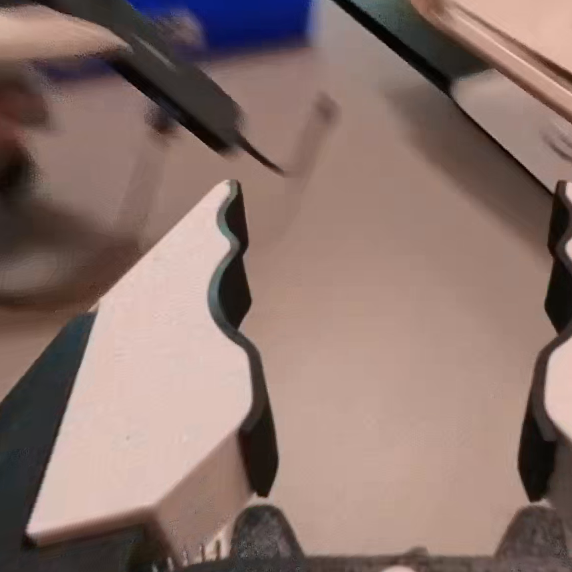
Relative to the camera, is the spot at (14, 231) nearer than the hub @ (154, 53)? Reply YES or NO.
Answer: NO
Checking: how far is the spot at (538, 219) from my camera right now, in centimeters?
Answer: 38.3 cm
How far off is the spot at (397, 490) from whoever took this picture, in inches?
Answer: 10.9 in
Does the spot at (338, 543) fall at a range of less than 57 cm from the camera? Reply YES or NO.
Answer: YES
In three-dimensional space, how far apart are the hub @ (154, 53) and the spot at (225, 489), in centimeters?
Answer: 22.9 cm
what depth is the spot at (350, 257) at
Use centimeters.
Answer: 36.4 cm
